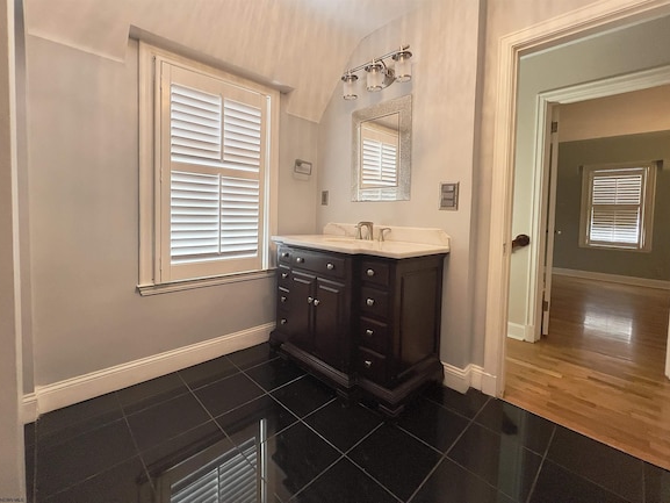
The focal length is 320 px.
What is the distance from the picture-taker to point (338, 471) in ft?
4.56

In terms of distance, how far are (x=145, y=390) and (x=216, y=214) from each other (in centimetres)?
123

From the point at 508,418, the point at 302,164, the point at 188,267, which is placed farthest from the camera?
the point at 302,164

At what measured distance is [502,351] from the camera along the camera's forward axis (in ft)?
6.45

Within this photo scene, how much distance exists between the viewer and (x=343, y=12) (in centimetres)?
222

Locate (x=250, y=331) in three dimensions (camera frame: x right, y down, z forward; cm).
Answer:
(-69, 65, 264)

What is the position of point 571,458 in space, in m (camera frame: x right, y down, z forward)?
(1.10, 0.96, 1.45)

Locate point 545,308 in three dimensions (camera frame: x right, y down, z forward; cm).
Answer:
(200, 54, 298)

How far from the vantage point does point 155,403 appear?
6.17 ft

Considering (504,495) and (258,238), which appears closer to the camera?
(504,495)

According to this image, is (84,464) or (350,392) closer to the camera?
(84,464)

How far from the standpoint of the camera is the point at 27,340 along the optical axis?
1697 mm

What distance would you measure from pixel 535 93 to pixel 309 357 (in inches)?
115

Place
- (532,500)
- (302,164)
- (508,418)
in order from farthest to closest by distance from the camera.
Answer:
1. (302,164)
2. (508,418)
3. (532,500)

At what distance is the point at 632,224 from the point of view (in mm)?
5412

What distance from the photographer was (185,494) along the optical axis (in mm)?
1286

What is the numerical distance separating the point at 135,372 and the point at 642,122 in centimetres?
709

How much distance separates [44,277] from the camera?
1.75 meters

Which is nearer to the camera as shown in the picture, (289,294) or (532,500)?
(532,500)

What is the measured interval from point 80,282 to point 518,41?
2849 millimetres

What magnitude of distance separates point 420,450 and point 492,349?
2.65 ft

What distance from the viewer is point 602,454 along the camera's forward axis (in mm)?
1467

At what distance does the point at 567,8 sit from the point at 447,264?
1.50 meters
